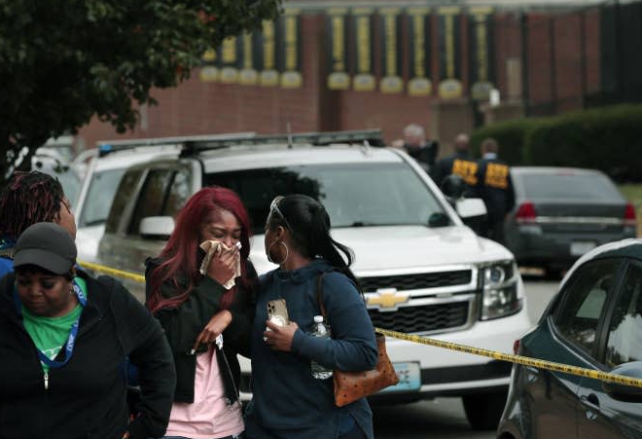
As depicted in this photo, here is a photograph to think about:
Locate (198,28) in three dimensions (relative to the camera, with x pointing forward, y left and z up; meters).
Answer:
(22.11, 0.92, 1.44)

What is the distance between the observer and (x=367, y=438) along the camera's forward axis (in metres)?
9.95

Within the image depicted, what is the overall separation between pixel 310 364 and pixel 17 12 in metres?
11.0

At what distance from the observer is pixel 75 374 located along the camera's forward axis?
809 cm

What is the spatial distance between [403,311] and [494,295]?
0.85 meters

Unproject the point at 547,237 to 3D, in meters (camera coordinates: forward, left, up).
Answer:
(40.41, -3.11, -0.24)

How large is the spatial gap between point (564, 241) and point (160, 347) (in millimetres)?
31746

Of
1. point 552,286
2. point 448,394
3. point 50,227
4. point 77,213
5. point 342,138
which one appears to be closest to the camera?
point 50,227

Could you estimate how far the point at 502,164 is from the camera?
121 feet

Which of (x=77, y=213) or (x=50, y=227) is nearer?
(x=50, y=227)

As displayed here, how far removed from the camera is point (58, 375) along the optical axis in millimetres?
8053

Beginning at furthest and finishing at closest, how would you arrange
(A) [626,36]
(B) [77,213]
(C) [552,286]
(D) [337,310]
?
(A) [626,36], (C) [552,286], (B) [77,213], (D) [337,310]

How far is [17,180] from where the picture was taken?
9240mm

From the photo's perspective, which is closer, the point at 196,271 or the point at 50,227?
the point at 50,227

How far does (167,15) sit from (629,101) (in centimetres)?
5421

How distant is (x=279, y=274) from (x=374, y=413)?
11.0 m

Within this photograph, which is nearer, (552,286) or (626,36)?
(552,286)

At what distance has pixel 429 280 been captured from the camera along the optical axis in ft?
58.9

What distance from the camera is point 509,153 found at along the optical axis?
77.1 m

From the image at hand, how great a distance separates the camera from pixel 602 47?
7664cm

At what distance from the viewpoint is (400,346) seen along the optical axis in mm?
17407

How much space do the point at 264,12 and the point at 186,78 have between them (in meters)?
0.93

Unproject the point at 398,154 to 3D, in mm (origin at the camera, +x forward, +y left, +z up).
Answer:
(21470, -566, 477)
